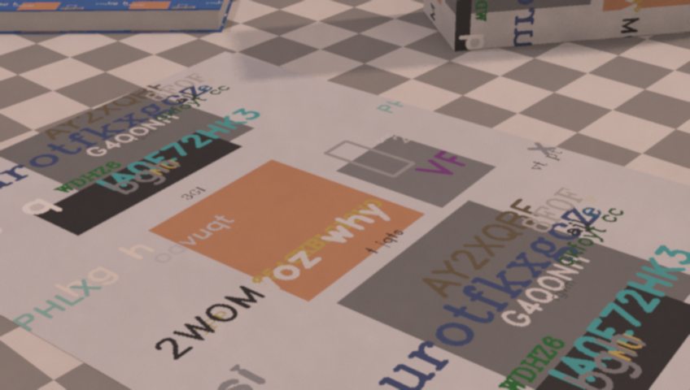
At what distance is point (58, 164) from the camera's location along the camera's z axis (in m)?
0.411

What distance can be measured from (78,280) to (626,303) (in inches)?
7.09

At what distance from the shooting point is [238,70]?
49.6 centimetres

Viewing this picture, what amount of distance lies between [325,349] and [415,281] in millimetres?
46

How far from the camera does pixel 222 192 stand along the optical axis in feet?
1.275

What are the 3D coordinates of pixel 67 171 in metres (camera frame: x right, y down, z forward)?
(-0.112, -0.010, 0.406)

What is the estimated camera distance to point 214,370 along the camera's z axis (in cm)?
29.6

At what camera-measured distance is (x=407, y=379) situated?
0.291 m

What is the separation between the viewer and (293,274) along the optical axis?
339 millimetres

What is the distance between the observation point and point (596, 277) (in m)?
0.335

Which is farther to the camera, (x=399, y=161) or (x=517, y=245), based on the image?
(x=399, y=161)

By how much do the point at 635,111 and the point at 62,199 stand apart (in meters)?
0.249

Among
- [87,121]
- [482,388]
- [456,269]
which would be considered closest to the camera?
[482,388]

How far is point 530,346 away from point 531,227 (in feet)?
0.230

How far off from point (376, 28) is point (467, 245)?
0.732ft

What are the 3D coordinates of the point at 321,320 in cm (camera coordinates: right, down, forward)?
(-0.7, 4.0, 31.6)

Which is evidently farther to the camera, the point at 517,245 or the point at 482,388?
the point at 517,245

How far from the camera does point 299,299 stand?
32.6cm

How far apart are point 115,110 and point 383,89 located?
0.124 m

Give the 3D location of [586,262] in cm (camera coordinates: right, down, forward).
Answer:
(8.2, 2.3, 34.3)

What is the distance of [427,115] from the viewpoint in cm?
44.7

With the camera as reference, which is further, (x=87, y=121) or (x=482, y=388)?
(x=87, y=121)

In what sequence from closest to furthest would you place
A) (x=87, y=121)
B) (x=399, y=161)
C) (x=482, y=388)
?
(x=482, y=388) → (x=399, y=161) → (x=87, y=121)
